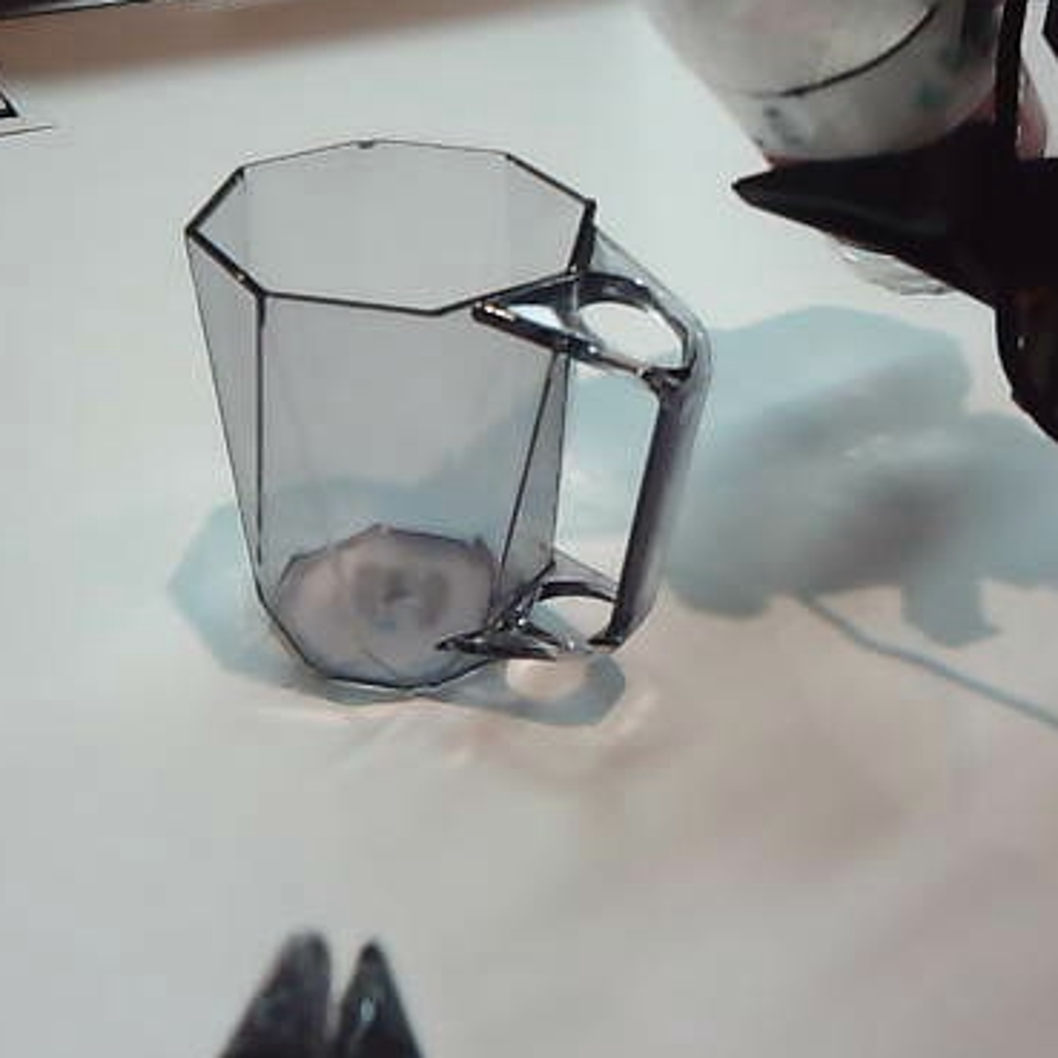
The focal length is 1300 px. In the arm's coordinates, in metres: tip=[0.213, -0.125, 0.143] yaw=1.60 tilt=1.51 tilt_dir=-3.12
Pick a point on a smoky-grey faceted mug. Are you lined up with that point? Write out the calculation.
Smoky-grey faceted mug: at (394, 425)
Spot straight below the gripper: below the picture
Gap right in the picture ≈ -0.005 m
Gap up in the picture ≈ 0.157 m
Picture right, in the arm's axes = (cos(yaw), sin(yaw)) = (cos(1.60), sin(1.60)) = (-0.029, 1.000)
Picture up, in the arm's axes = (-sin(yaw), cos(yaw)) = (-1.000, -0.029)
Move = gap right · picture right + gap up · picture up = -0.005 · (-0.029, 1.000) + 0.157 · (-1.000, -0.029) = (-0.157, -0.010) m
Target = tip + move = (0.213, -0.125) + (-0.157, -0.010) = (0.056, -0.135) m
Length of the move = √((-0.157)² + (-0.010)²) = 0.157 m
Lined up (within 0.02 m)? 0.157 ≥ 0.02, so no
